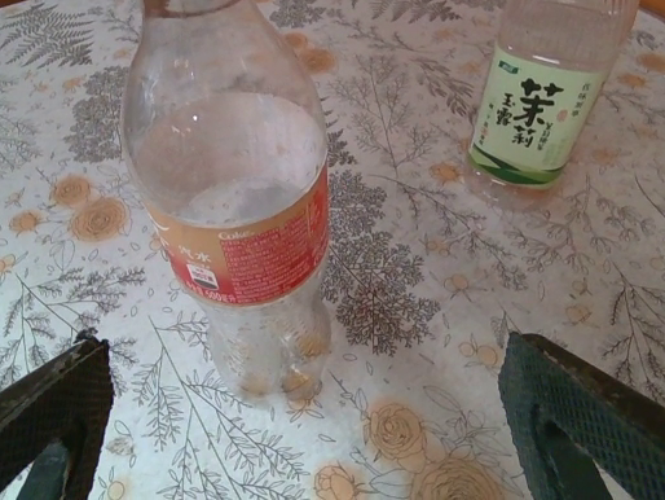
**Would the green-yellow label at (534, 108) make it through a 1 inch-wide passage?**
nope

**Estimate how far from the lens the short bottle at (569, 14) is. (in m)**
about 0.240 meters

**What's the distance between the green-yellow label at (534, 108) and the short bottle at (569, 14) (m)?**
about 0.053 meters

